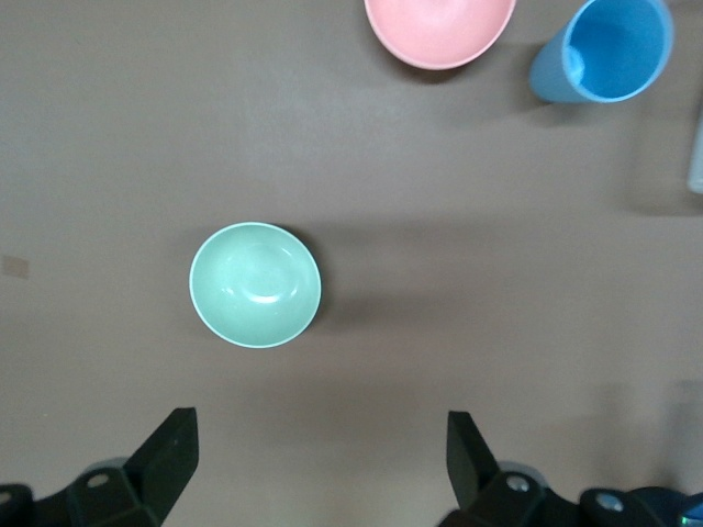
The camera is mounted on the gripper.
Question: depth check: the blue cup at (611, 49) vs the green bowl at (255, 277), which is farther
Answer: The green bowl.

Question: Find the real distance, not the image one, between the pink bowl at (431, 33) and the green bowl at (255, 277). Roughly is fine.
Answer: About 0.31 meters.

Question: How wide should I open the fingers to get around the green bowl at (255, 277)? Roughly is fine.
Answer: About 0.14 meters.

